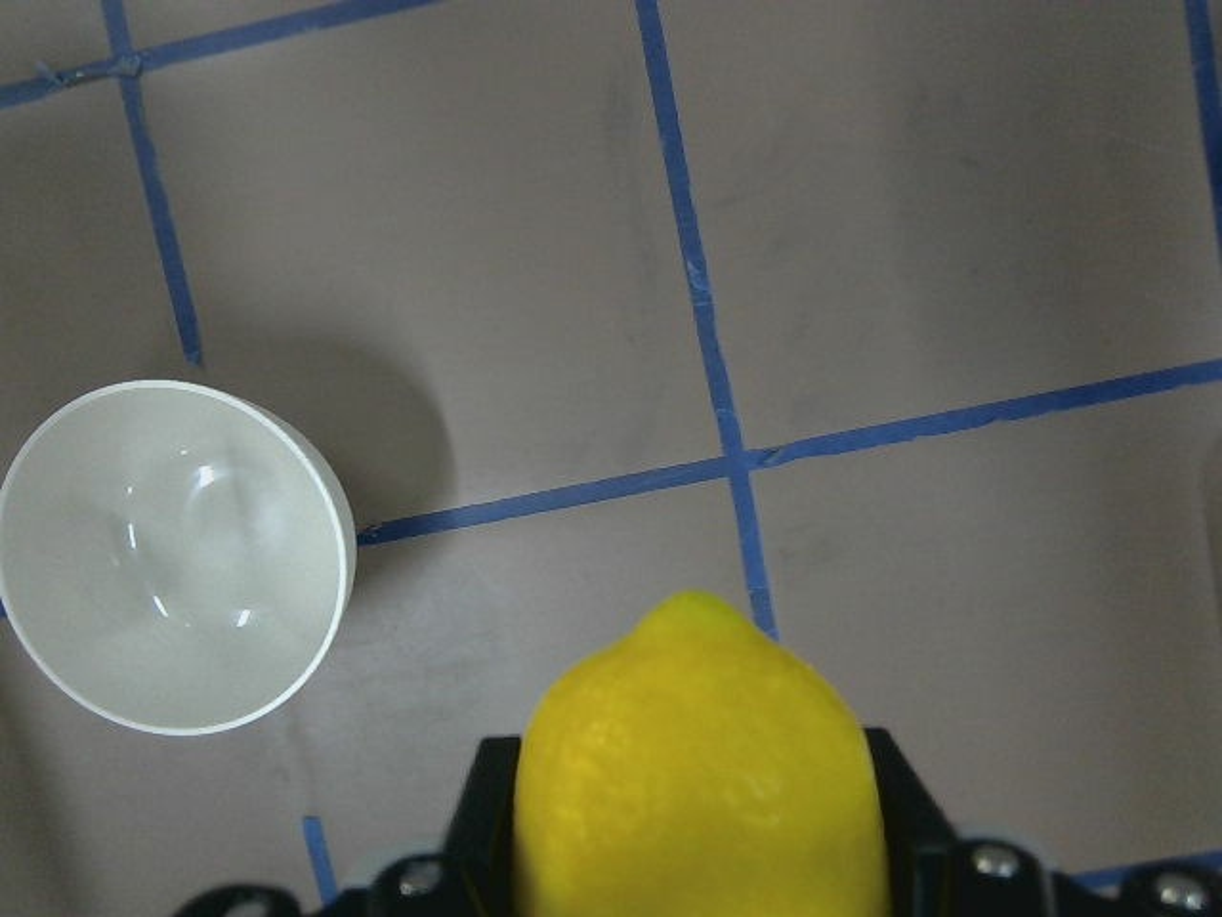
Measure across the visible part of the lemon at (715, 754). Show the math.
Actual span ≈ 5.6 cm
Opposite edges: (522, 754), (867, 754)
Span in the image = 867 - 522 = 345 px
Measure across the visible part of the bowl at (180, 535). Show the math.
Actual span ≈ 14.9 cm
Opposite edges: (177, 383), (177, 734)
Span in the image = 734 - 383 = 351 px
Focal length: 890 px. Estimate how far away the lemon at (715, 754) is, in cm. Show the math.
Depth = focal length × actual span / span in the image = 890 × 5.6 / 345 = 14.4 cm
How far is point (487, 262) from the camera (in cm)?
41.6
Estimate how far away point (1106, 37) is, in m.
0.392
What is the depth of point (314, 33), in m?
0.407
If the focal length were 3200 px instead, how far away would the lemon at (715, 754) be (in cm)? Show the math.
Depth = focal length × actual span / span in the image = 3200 × 5.6 / 345 = 51.9 cm
